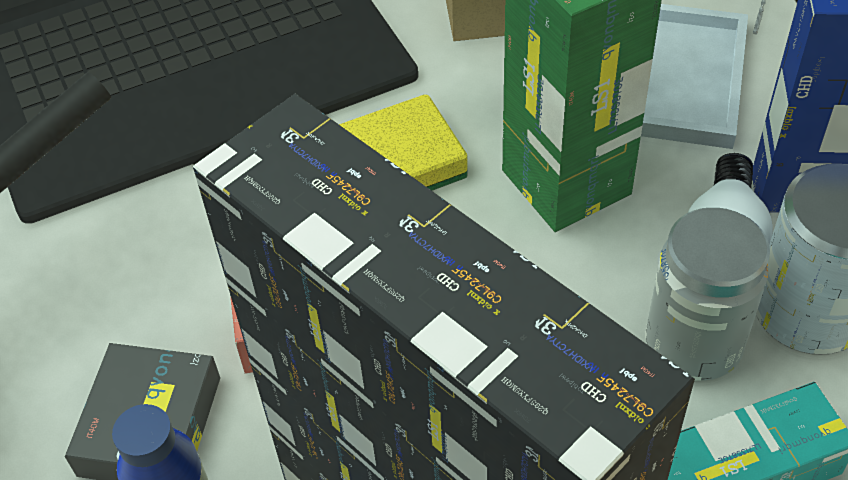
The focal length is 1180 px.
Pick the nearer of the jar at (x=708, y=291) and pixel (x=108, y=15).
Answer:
The jar at (x=708, y=291)
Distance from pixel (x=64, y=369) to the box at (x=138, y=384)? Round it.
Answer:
0.07 meters
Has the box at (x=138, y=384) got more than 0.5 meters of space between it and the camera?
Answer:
Yes
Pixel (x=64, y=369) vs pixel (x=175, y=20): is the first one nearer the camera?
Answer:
Yes
